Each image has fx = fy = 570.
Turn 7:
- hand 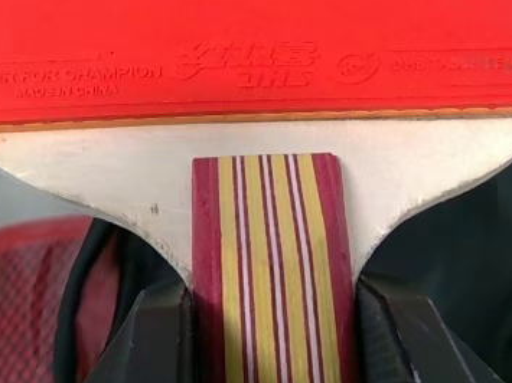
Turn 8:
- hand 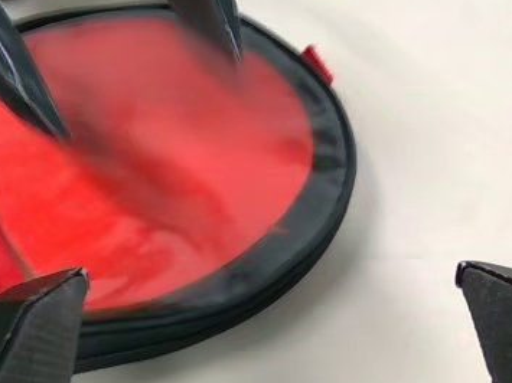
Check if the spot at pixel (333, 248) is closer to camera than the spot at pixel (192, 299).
no
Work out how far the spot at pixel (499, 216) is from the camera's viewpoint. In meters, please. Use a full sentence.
The camera's distance to the spot at pixel (499, 216) comes out to 0.266 meters.
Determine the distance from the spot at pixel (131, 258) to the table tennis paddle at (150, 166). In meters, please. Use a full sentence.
Between the spot at pixel (131, 258) and the table tennis paddle at (150, 166), the distance is 0.043 meters.
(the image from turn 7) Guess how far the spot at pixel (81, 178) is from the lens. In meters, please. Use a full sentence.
The spot at pixel (81, 178) sits 0.098 meters from the camera.
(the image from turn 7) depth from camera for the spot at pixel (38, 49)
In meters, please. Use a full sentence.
The spot at pixel (38, 49) appears at a camera distance of 0.107 meters.
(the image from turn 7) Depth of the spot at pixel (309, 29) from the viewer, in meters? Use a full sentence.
Relative to the camera, the spot at pixel (309, 29) sits at a depth of 0.112 meters.
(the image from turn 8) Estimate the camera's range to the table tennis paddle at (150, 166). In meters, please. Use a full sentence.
The table tennis paddle at (150, 166) appears at a camera distance of 0.222 meters.
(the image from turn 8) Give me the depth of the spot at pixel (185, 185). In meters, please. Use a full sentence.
From the lens, the spot at pixel (185, 185) is about 0.219 meters away.
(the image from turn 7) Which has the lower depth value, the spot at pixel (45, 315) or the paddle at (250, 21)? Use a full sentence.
Between the spot at pixel (45, 315) and the paddle at (250, 21), the one more in the foreground is the paddle at (250, 21).
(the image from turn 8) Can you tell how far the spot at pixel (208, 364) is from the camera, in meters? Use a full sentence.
The spot at pixel (208, 364) has a depth from the camera of 0.196 meters.
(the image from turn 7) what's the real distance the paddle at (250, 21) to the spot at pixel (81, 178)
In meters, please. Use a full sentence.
Taking depth into account, the paddle at (250, 21) and the spot at pixel (81, 178) are 0.044 meters apart.
